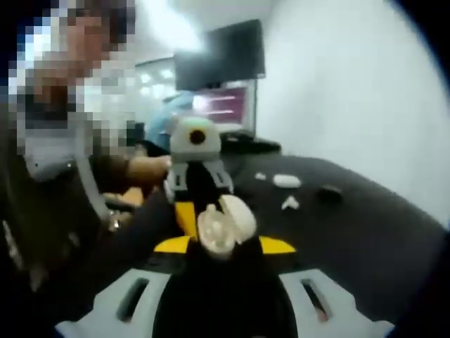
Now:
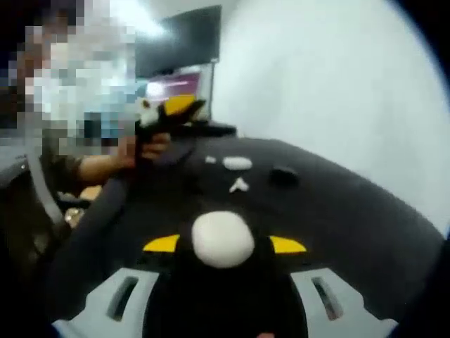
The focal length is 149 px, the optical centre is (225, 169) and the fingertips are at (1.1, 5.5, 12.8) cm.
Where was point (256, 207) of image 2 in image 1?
[301, 225]
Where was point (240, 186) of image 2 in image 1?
[290, 204]
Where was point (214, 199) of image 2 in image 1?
[262, 215]
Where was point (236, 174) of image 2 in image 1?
[287, 192]
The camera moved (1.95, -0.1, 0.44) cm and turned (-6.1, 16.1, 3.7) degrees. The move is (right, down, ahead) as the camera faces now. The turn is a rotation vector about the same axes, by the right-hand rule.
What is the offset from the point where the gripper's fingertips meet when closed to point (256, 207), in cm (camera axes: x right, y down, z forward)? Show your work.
Same point in image 1: (301, 225)
Lens distortion: too large to triangulate
Depth by eye: about 19.8 cm
Right of the camera: about 4.3 cm
Down from the camera: about 5.2 cm
From the fingertips = (right, down, depth) - fingertips = (4.3, 5.2, 19.8) - (1.1, 5.5, 12.8) = (3.2, -0.3, 7.0) cm
Between the fingers? no
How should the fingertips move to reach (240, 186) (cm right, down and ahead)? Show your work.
Same point in image 1: (290, 204)
Lens distortion: small
Without the rotation = (290, 204) rotated by (6.1, -16.1, -3.7) degrees = (245, 183)
Shift in x = 245 - 240 = 5 px, too small to triangulate
Depth by eye: about 24.2 cm
Right of the camera = (x - centre x) * depth / focal length = (240 - 225) * 24.2 / 149 = 2.4 cm
Down from the camera = (y - centre y) * depth / focal length = (186 - 169) * 24.2 / 149 = 2.8 cm
From the fingertips = (right, down, depth) - fingertips = (2.4, 2.8, 24.2) - (1.1, 5.5, 12.8) = (1.3, -2.7, 11.4) cm
Between the fingers? no
